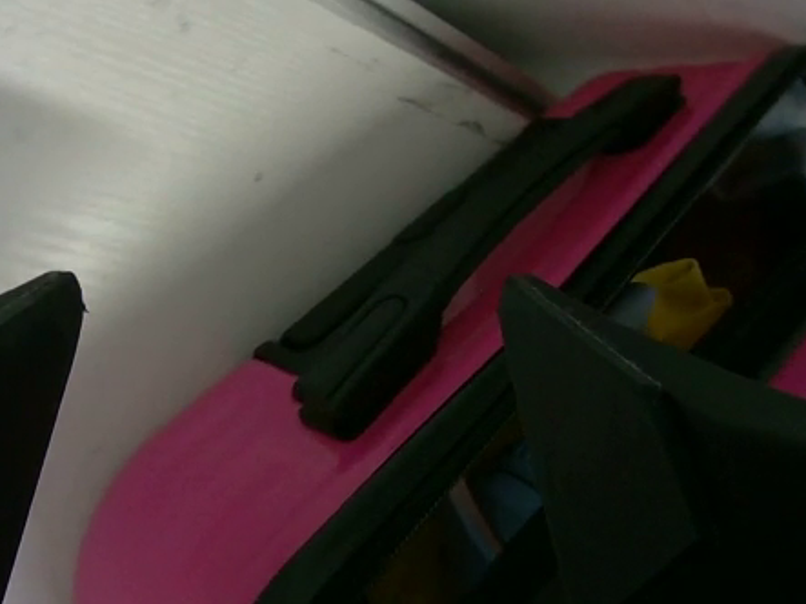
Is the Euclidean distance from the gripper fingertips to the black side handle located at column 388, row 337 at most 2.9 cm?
Nope
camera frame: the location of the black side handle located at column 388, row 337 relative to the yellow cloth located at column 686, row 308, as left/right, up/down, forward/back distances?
Left 11.8 cm, then down 0.0 cm, then back 5.6 cm
